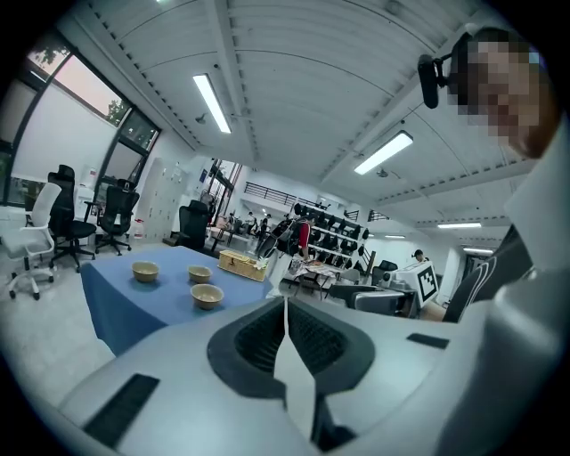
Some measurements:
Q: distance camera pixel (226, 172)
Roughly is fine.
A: The camera is 541 centimetres from pixel (226, 172).
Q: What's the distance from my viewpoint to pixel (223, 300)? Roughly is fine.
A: About 50 centimetres.
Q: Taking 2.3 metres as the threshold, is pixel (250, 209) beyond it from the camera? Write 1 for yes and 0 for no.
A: 1
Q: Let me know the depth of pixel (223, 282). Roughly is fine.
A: Close to 64 centimetres.
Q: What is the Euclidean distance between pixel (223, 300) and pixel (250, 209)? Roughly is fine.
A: ~497 centimetres
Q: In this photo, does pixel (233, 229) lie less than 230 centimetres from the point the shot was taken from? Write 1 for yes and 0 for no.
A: 0
